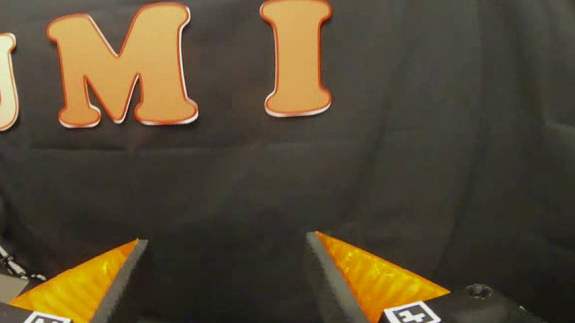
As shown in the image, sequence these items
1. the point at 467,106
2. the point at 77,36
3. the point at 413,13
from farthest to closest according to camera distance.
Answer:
the point at 467,106 → the point at 413,13 → the point at 77,36

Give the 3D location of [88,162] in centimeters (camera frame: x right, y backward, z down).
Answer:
(-52.9, -75.9, 2.1)

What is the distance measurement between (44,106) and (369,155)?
87.9 centimetres

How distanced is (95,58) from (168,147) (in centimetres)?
31.3

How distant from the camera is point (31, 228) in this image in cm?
87.9

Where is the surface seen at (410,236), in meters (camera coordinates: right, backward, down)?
(0.394, -0.951, 0.277)

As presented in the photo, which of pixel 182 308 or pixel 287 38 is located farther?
pixel 182 308

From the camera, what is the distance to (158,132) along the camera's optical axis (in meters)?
0.74

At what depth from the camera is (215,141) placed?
0.77 metres

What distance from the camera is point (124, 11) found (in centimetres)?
60.8

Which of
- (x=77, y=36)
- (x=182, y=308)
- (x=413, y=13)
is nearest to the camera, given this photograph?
(x=77, y=36)

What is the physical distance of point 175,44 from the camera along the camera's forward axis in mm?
657

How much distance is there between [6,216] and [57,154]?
531 millimetres

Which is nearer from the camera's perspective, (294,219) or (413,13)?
(413,13)

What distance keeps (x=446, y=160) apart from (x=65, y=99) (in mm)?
1056

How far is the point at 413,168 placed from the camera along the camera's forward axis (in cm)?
85.9

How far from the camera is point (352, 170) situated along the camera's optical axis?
2.759ft

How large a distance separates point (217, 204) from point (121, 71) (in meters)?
0.46

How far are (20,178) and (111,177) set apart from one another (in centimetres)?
36.1

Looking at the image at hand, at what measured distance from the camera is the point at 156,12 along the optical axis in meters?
0.62

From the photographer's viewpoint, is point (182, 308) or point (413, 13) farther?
point (182, 308)

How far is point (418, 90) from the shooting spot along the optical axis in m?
0.77

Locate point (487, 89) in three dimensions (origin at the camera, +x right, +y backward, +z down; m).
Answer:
(0.573, -0.767, -0.197)
